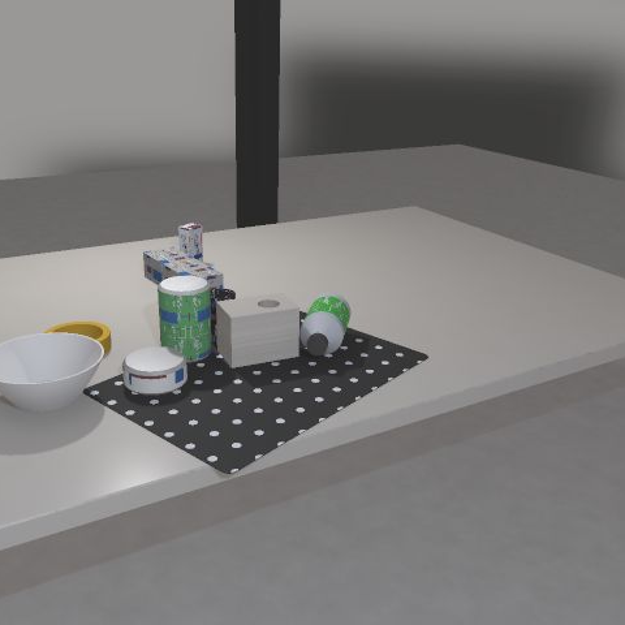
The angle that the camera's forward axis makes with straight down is 68 deg.
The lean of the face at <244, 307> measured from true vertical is 90 deg.
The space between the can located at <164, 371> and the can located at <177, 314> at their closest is 18 mm.
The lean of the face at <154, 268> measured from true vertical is 1 deg.
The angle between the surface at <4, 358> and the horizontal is 61 deg.
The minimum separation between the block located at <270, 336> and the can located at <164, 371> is 67 mm.
